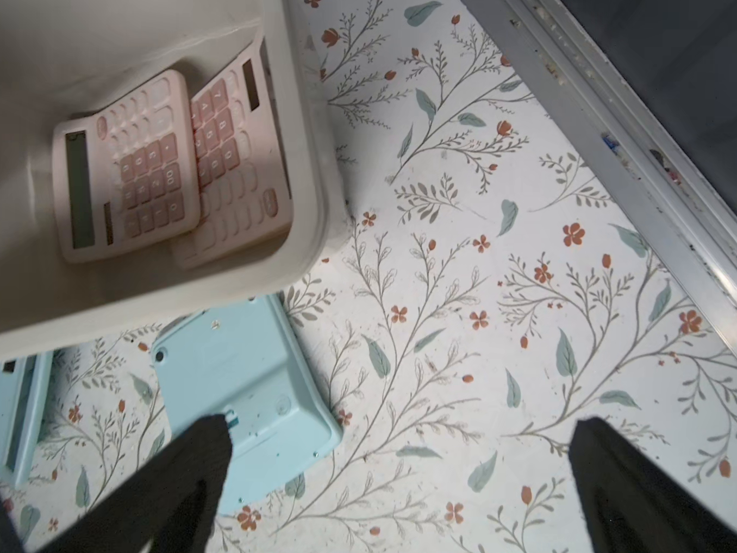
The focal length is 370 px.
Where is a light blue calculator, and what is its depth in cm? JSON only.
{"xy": [232, 371], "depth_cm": 29.1}
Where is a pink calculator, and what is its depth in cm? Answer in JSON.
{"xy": [123, 153], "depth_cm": 30.4}
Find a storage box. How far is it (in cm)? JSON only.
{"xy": [69, 1], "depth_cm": 23.6}
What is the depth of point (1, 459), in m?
0.31
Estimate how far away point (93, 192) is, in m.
0.31
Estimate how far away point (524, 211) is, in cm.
28.9
